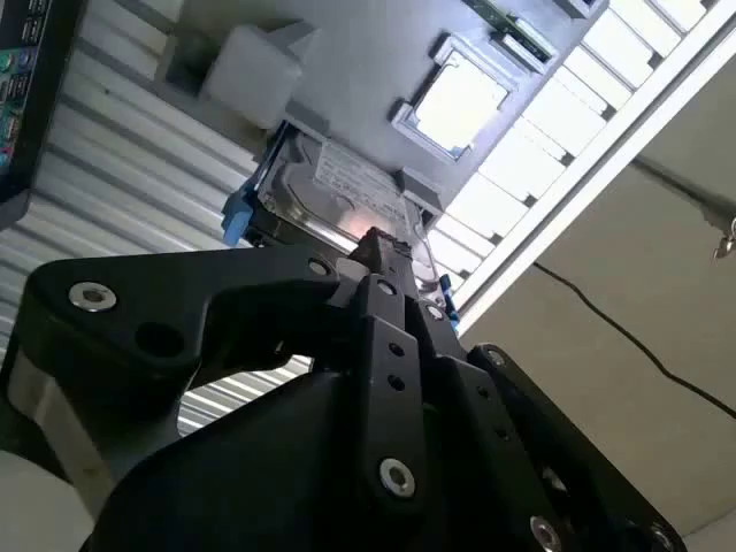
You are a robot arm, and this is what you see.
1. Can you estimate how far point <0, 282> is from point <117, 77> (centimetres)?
~21.8 cm.
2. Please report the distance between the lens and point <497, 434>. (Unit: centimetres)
~8.1 cm.
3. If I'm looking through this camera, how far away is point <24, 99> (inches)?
~11.1 in.
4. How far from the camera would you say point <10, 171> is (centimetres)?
~30.4 cm.
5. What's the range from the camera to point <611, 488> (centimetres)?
~8.5 cm.
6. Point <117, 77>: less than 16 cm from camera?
No.
